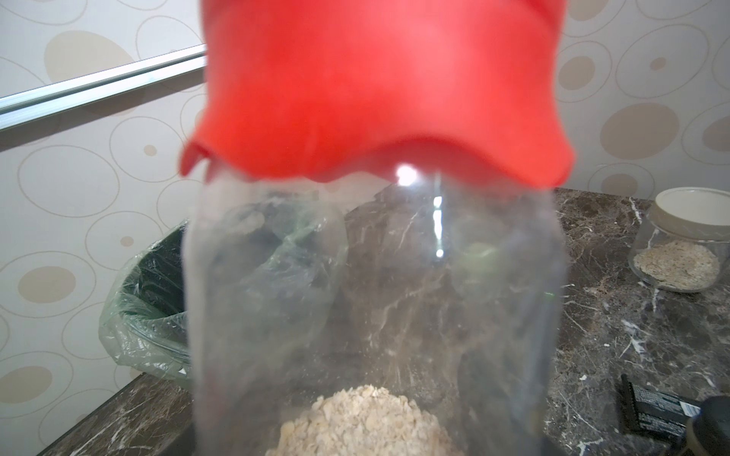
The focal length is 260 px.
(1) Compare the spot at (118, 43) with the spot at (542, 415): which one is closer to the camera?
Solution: the spot at (542, 415)
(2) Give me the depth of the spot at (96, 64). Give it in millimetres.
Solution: 383 millimeters
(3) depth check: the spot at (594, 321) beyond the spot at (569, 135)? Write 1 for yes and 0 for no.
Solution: 0
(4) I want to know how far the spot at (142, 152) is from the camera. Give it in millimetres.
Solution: 445 millimeters
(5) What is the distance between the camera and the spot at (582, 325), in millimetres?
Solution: 350 millimeters
